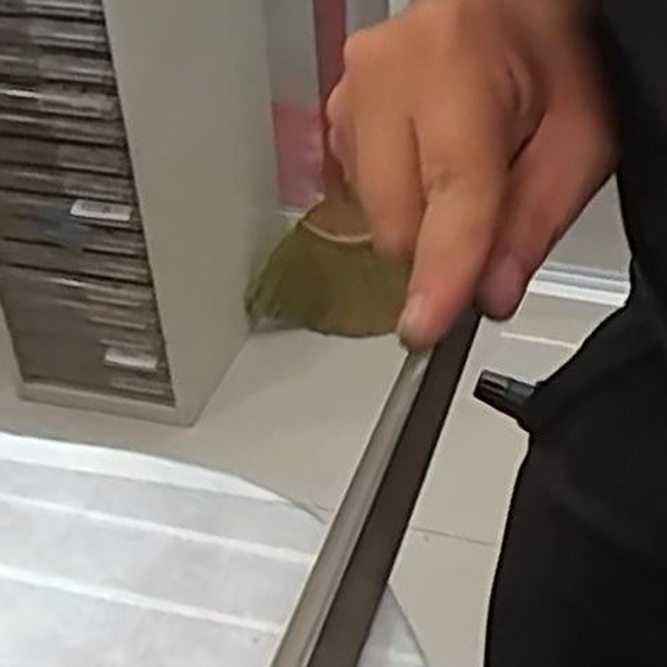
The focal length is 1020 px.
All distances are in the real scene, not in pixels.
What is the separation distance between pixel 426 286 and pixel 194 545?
0.249 feet

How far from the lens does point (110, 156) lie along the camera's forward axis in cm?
129.4

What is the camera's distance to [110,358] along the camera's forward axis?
150.7cm

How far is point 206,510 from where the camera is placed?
20.5 cm

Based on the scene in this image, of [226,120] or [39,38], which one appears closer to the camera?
[39,38]

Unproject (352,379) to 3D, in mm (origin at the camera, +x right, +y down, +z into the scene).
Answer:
(38, 85, 1912)

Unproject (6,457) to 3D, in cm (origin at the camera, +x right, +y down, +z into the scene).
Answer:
(-6.6, 2.5, 21.8)

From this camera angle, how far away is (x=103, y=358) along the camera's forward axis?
4.943 feet

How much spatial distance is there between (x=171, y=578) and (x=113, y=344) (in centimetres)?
132.3

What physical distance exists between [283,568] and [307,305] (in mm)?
1426

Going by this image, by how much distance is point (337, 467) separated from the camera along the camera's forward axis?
6.132ft

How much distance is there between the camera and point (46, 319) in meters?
1.467

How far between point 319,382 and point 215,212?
0.467m

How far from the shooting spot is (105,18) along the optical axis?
116.3 cm

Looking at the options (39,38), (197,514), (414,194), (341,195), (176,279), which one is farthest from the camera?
(341,195)

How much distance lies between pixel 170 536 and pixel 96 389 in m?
1.370

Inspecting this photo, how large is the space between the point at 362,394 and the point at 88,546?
1722mm

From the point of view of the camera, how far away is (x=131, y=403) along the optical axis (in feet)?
4.962

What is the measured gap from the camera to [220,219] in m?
1.517

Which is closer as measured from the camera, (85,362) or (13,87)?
(13,87)

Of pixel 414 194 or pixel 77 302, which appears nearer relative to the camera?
pixel 414 194

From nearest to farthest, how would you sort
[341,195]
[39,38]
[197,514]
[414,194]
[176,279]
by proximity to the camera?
[197,514] < [414,194] < [39,38] < [176,279] < [341,195]

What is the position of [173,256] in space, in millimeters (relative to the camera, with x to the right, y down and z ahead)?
(-215, -105, 1400)
